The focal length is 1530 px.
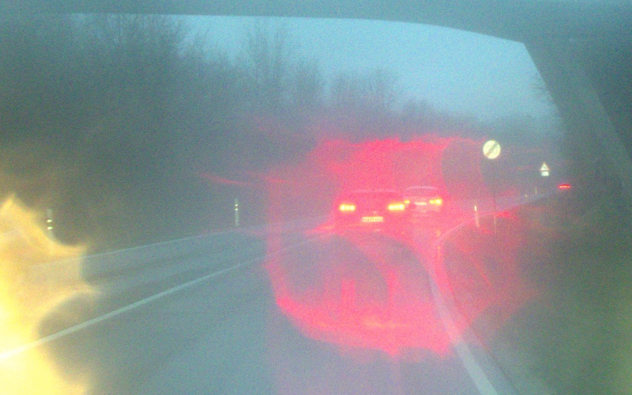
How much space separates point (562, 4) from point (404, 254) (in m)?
6.52

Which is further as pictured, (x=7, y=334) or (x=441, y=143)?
(x=441, y=143)

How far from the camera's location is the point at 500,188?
1863 inches

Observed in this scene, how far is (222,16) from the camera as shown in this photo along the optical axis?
30.5 metres

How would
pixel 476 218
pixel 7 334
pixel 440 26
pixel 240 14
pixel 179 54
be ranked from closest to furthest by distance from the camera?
pixel 7 334
pixel 240 14
pixel 440 26
pixel 476 218
pixel 179 54

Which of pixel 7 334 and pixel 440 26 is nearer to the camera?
pixel 7 334

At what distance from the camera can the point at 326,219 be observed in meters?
34.3

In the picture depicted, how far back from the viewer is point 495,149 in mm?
47373

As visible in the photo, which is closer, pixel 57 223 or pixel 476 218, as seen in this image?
pixel 57 223

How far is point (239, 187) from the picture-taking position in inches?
2318

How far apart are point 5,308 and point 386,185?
18.0 meters

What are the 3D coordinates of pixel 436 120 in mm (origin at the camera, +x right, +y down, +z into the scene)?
(3730, -2375, 47396)

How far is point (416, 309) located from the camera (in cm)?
3409

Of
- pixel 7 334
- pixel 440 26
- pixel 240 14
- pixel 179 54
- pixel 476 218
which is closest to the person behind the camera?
pixel 7 334

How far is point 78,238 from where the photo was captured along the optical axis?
3425cm

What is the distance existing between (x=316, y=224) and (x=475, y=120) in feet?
47.2

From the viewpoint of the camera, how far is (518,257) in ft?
155

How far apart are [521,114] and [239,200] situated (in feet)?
49.9

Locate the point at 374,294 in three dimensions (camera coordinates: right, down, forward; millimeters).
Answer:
(1314, 2154, 34083)

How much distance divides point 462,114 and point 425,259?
14.1m

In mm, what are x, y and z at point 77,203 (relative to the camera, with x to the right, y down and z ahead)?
(-5300, 126, 34298)

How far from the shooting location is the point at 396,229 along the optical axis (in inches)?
1337

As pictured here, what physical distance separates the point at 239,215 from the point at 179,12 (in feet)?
96.5
